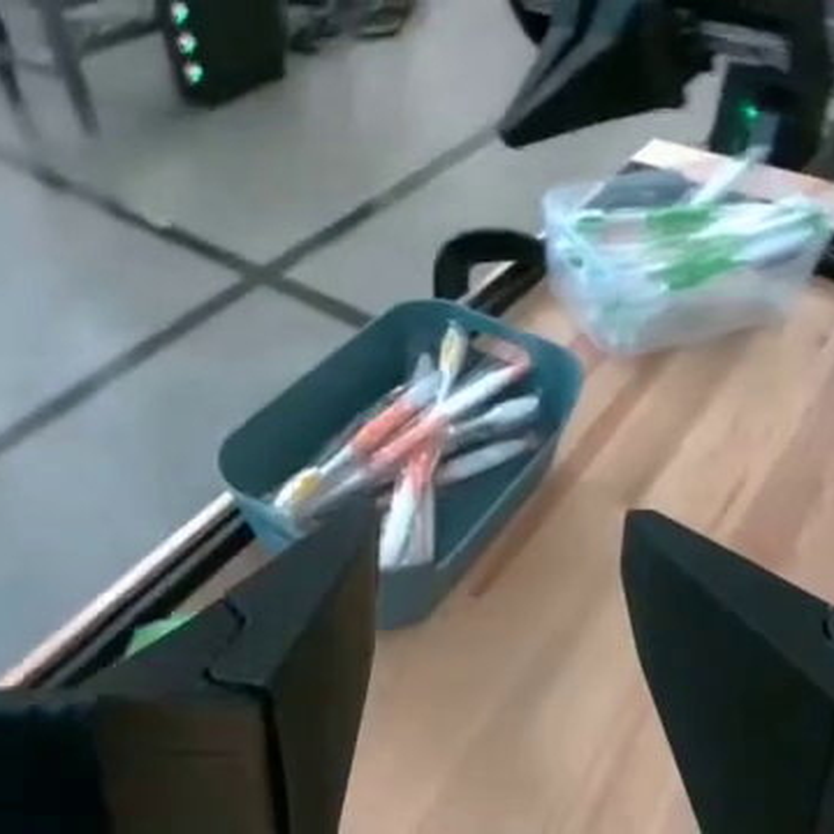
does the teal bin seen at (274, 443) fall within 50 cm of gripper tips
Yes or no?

Yes.

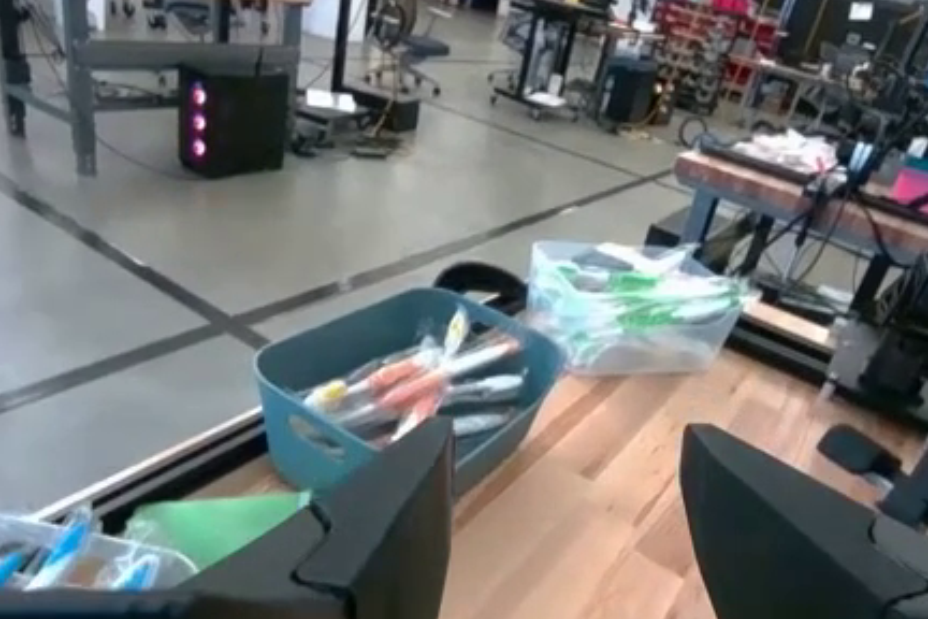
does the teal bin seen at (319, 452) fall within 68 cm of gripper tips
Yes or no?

Yes.

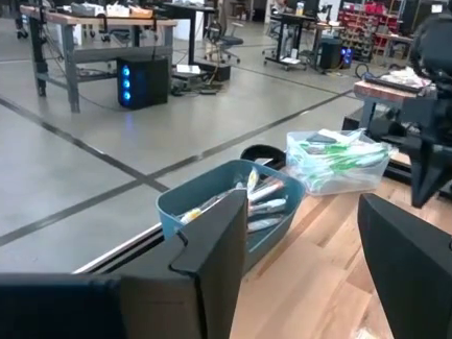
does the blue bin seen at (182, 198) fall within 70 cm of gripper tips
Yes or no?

Yes.

